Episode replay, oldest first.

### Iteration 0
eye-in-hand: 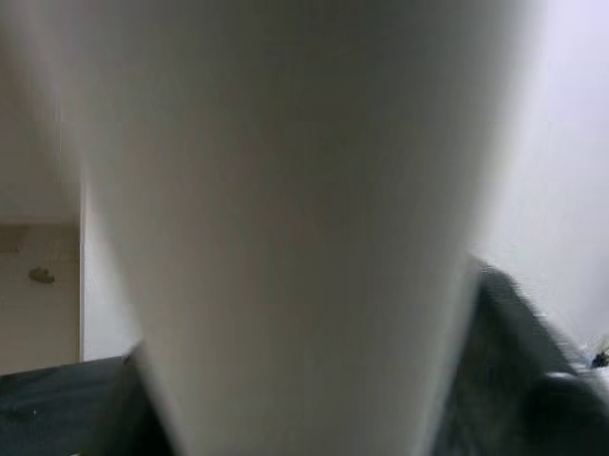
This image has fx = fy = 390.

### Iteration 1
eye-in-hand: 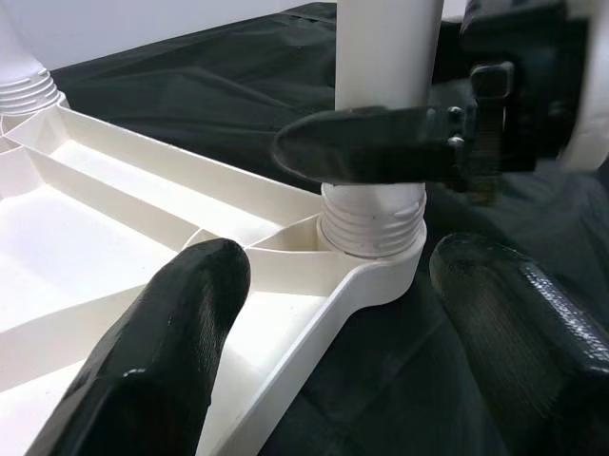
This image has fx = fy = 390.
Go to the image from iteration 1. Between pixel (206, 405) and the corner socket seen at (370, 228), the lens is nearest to pixel (206, 405).
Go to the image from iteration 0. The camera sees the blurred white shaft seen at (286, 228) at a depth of 6.6cm.
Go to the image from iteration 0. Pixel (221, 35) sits 8.1cm from the camera.
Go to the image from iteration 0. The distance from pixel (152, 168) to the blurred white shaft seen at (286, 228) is 3.0cm.
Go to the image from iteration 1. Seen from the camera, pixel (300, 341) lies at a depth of 14.7cm.
